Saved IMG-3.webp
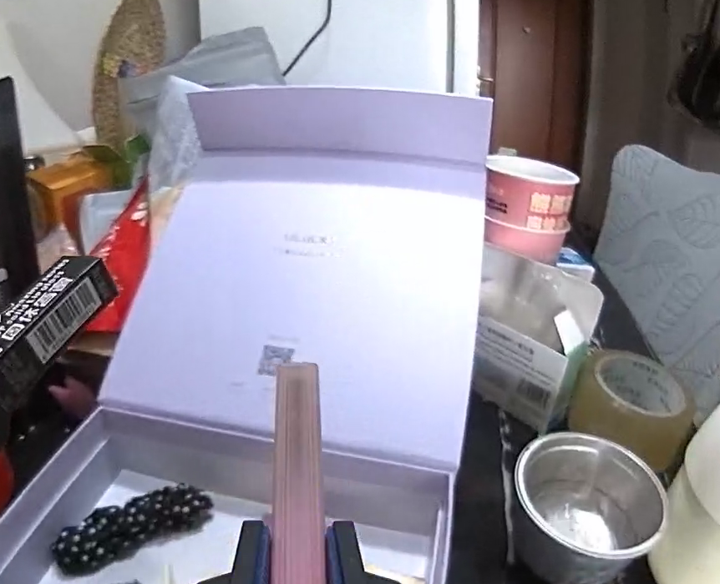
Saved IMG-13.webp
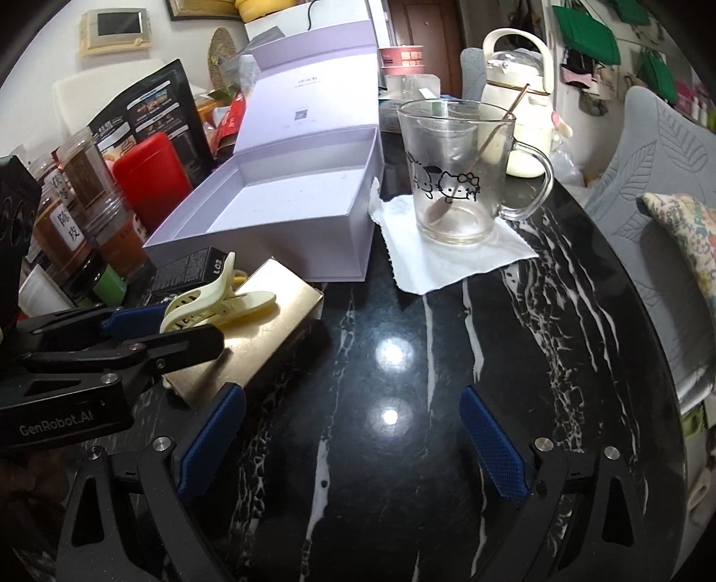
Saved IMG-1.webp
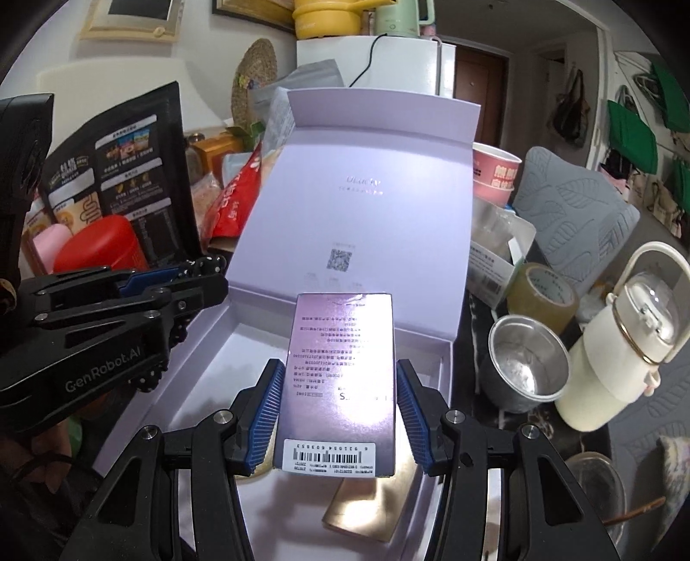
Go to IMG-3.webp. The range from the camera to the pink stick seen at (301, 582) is 3.9 inches.
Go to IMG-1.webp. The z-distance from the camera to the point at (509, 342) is 9.0 inches.
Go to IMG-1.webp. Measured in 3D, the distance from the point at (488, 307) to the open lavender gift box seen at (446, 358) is 6.3 inches.
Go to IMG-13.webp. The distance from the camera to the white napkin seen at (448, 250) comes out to 8.2 inches.
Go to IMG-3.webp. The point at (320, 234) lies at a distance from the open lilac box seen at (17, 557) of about 10.6 inches.
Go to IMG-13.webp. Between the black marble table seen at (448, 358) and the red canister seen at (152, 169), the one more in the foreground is the black marble table.
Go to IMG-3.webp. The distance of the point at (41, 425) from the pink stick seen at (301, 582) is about 13.8 inches.
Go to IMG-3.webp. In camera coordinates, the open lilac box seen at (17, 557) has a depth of 7.9 inches.
